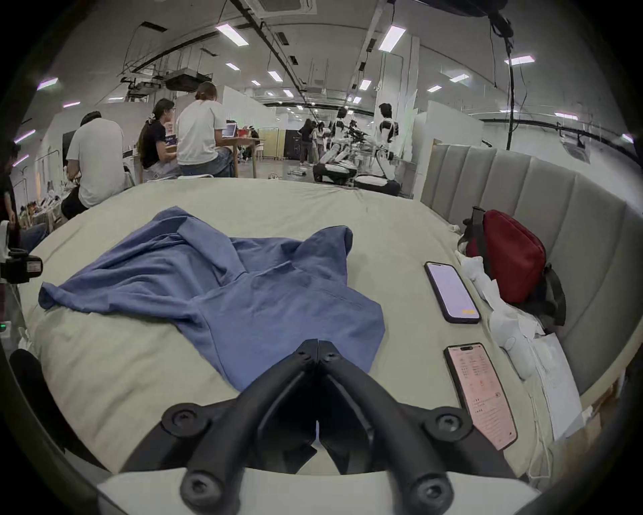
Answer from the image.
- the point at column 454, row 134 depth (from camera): 1980 millimeters
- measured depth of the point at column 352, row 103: 5423 millimeters
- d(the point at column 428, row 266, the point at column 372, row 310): 206 millimeters
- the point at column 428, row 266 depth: 353 millimeters
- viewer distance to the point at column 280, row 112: 5858 millimeters
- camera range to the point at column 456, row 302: 269 millimeters
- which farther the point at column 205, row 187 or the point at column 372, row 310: the point at column 205, row 187
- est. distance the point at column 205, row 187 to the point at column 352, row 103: 7254 millimeters
